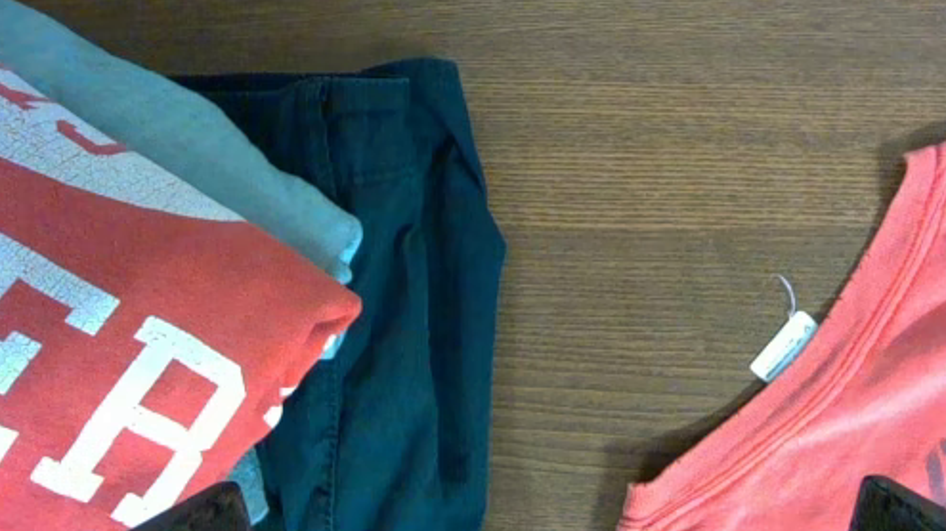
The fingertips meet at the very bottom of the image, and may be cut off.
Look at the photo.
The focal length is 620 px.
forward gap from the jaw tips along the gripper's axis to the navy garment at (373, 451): 11cm
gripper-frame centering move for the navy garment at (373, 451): left by 7cm, down by 8cm
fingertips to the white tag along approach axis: 16cm
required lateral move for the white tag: right
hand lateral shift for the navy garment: left by 7cm
